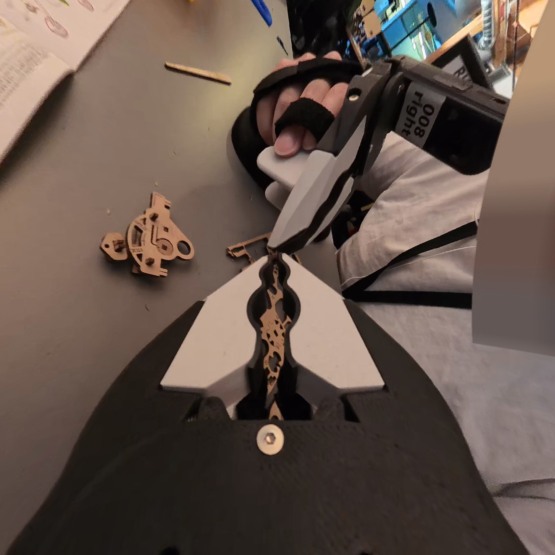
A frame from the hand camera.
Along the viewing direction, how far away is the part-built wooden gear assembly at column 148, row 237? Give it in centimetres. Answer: I'd say 13.3 centimetres.
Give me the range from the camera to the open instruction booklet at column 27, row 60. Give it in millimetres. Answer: It's roughly 110 millimetres from the lens.
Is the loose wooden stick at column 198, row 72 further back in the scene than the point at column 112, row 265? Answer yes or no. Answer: Yes.
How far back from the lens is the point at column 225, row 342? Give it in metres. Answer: Its depth is about 0.078 metres.
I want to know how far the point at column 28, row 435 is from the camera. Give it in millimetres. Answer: It's about 86 millimetres away.
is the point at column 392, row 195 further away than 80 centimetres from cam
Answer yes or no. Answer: No.
